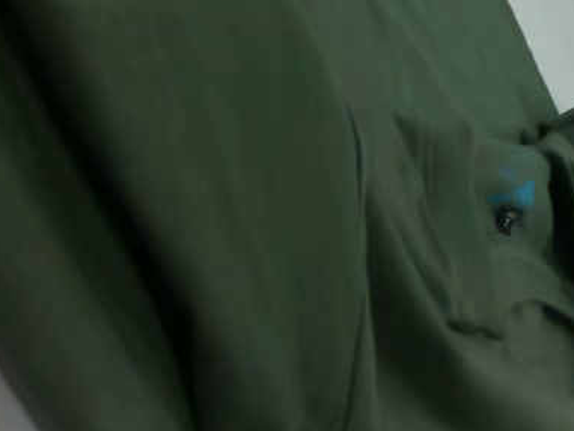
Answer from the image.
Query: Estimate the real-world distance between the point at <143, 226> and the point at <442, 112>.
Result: 24.5 cm
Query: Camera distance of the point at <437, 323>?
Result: 26.9 cm
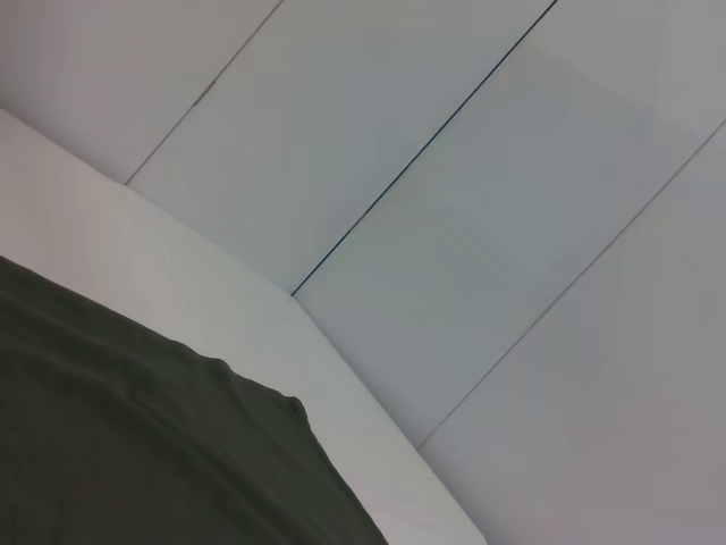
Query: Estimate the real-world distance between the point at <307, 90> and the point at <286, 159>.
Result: 11.6 cm
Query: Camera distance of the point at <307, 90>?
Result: 106.8 cm
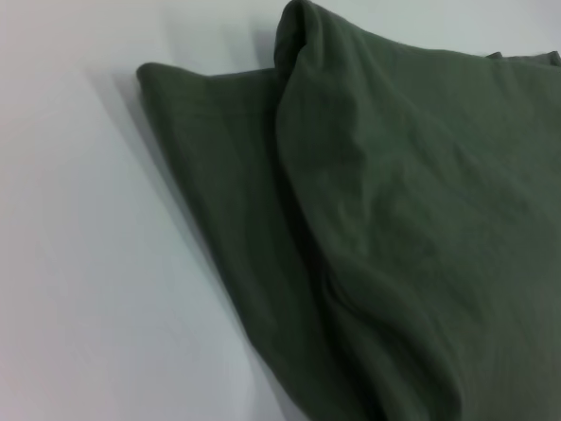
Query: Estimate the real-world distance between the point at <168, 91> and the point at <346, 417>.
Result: 13.9 cm
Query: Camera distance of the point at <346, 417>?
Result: 21.2 cm
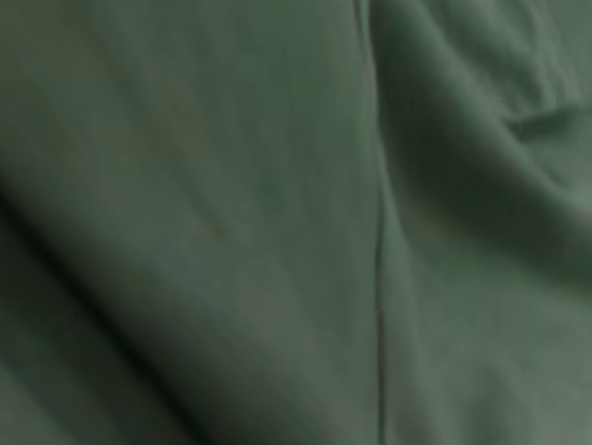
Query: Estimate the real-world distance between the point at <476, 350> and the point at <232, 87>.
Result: 8.3 cm
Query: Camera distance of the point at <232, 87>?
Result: 18.1 cm
